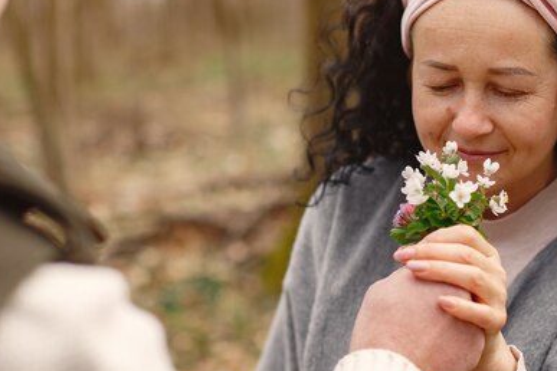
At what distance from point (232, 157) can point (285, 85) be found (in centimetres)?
862

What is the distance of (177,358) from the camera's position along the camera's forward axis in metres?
5.55

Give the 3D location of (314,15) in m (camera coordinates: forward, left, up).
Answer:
(5.38, -0.22, 1.05)

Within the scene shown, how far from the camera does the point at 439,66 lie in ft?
6.57

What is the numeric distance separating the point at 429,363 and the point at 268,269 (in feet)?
15.4

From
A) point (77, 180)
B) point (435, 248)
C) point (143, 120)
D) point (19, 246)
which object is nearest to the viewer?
point (19, 246)

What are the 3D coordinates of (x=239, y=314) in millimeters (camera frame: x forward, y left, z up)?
(5939, 264, -877)

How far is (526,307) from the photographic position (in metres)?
1.97

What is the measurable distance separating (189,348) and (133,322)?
187 inches

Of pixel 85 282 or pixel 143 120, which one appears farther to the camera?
pixel 143 120

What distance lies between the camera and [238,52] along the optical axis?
46.3 ft

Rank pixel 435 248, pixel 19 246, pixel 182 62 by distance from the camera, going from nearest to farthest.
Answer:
pixel 19 246 → pixel 435 248 → pixel 182 62

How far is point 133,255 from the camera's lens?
7007 mm

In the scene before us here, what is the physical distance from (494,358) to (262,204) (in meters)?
5.61

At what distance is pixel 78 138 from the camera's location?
1491 centimetres

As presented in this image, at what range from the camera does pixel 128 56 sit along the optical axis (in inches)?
1043

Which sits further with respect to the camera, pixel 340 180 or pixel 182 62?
pixel 182 62

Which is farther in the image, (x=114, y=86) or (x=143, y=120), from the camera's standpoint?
(x=114, y=86)

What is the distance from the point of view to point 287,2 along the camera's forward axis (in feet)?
116

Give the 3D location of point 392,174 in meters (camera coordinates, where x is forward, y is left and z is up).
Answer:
(2.42, -0.32, 0.03)

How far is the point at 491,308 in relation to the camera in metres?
1.51

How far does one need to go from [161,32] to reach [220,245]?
21196 mm

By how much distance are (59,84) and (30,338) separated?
730cm
